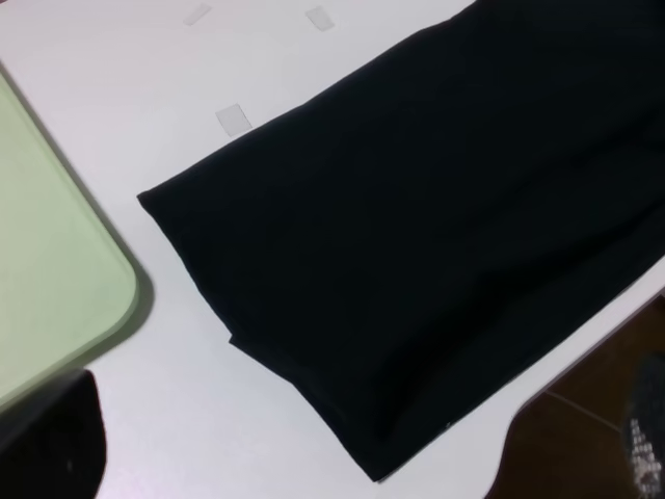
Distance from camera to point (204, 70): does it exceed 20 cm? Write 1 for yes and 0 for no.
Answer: 1
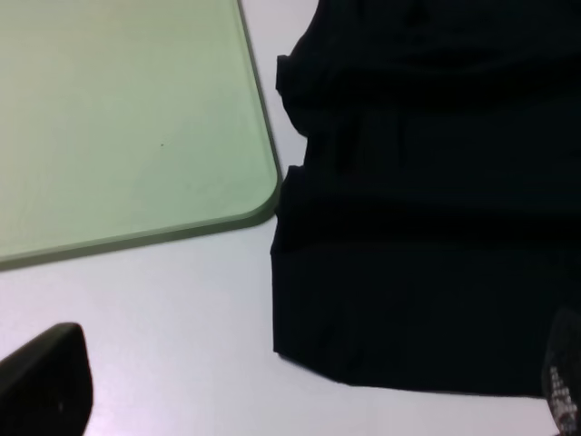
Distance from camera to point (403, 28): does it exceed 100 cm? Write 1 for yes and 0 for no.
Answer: 0
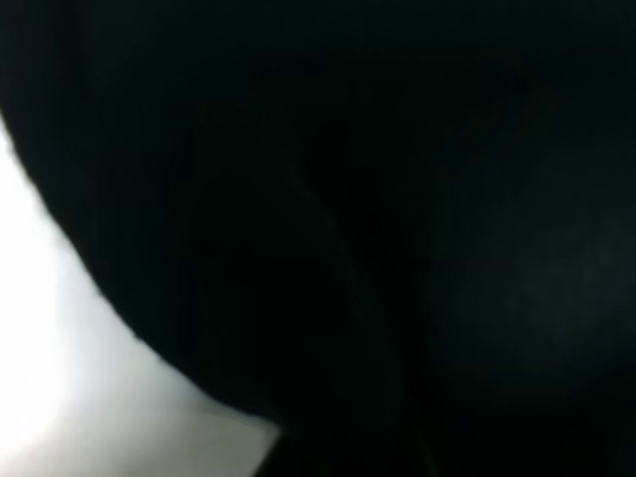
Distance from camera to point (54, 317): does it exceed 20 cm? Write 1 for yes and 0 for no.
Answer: 0
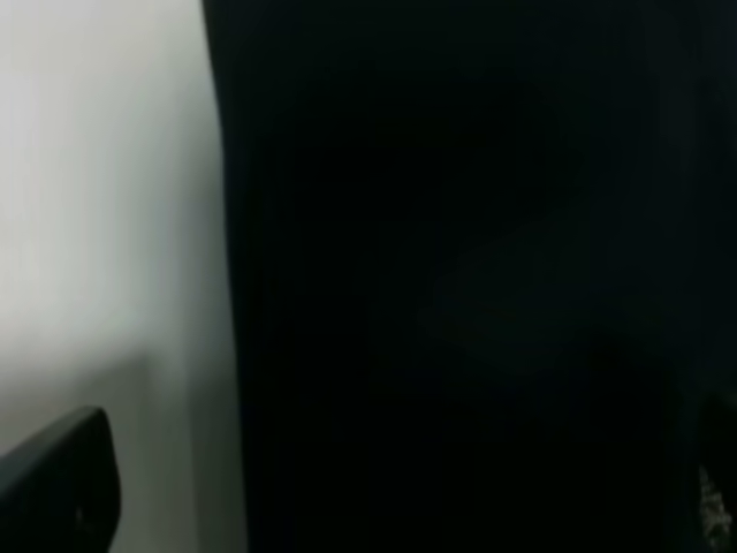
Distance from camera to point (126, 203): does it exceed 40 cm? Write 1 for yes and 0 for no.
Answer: 0
